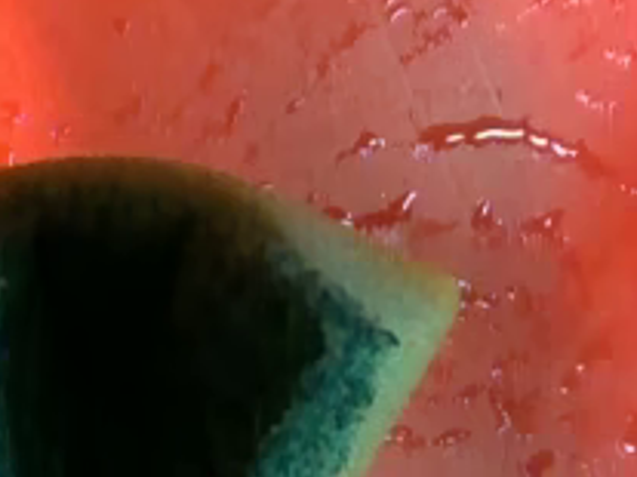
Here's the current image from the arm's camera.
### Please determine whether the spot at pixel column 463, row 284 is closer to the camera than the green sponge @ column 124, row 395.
no

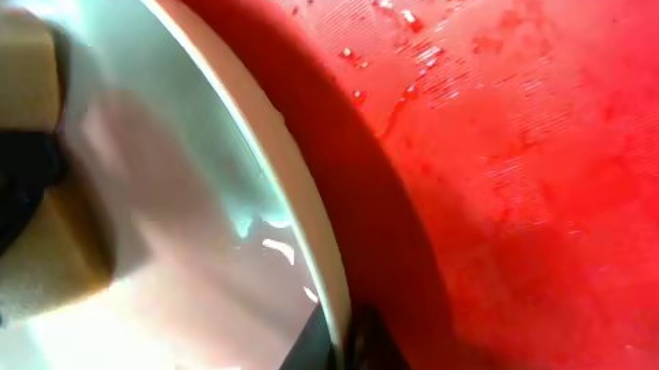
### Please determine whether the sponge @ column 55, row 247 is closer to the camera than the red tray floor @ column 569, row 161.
no

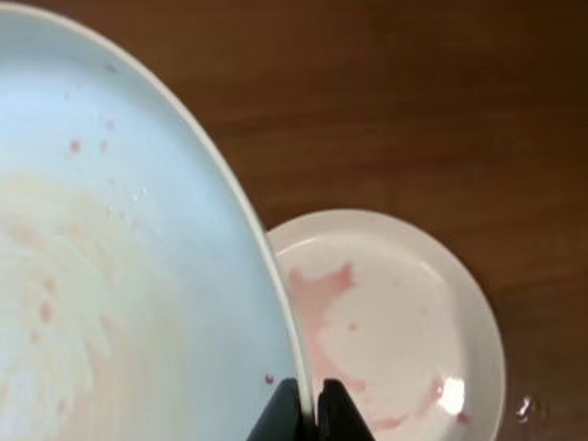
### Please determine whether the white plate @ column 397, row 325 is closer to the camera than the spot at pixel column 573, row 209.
yes

